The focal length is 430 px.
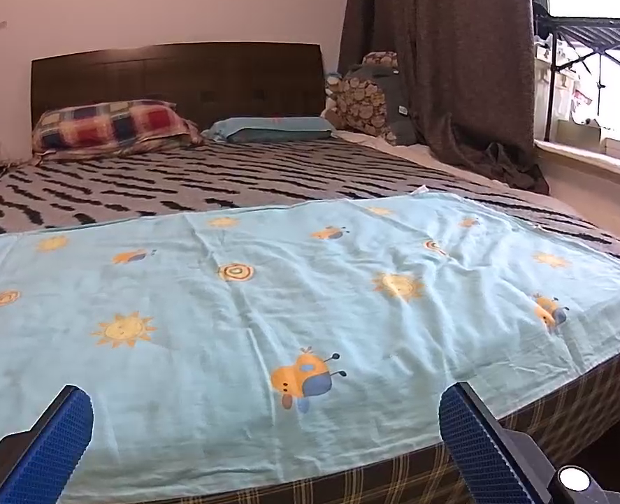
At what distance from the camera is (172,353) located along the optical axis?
344 mm

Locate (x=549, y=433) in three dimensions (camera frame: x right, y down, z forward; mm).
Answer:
(267, 191, 388)

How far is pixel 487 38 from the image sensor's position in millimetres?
1259

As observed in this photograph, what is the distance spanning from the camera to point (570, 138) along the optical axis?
1.432 meters

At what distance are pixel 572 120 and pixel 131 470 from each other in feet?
6.107

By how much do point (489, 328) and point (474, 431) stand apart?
1.064 ft

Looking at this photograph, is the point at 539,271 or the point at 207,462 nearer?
the point at 207,462

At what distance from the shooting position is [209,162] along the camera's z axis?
1.324 metres

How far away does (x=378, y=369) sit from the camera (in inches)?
13.10

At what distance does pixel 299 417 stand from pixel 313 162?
3.772 ft

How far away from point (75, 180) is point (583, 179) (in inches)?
62.43

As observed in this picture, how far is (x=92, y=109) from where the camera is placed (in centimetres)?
154.7

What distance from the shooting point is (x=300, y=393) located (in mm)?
307

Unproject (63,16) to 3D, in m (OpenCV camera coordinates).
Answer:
(-1.171, -1.192, 1.637)

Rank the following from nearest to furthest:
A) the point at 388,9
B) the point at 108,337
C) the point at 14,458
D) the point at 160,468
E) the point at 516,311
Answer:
the point at 14,458
the point at 160,468
the point at 108,337
the point at 516,311
the point at 388,9

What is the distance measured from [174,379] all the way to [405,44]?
1.767m

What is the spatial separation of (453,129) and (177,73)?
1306 mm

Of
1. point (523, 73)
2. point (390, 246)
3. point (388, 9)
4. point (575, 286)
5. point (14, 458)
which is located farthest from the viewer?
point (388, 9)

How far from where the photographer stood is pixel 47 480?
0.073 m

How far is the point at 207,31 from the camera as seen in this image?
1.928 meters

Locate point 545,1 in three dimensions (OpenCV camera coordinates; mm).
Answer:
(1259, -1295, 1716)

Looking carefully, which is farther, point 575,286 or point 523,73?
point 523,73

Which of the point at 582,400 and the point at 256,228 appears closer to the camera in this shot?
the point at 582,400
